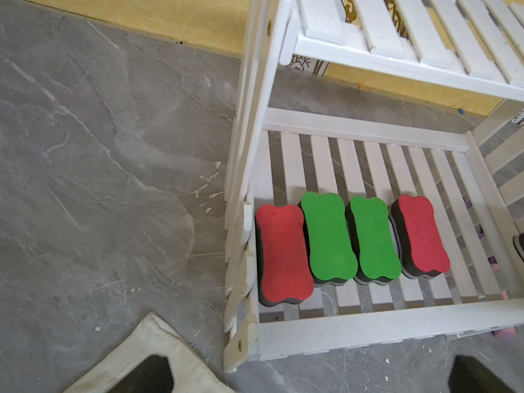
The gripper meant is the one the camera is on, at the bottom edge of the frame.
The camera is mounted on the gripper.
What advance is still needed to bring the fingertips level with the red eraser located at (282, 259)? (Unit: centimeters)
11.1 centimeters.
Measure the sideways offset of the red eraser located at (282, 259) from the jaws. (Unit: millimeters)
Left by 17 millimeters.
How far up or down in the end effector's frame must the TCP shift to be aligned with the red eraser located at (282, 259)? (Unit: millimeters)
Down by 41 millimeters.
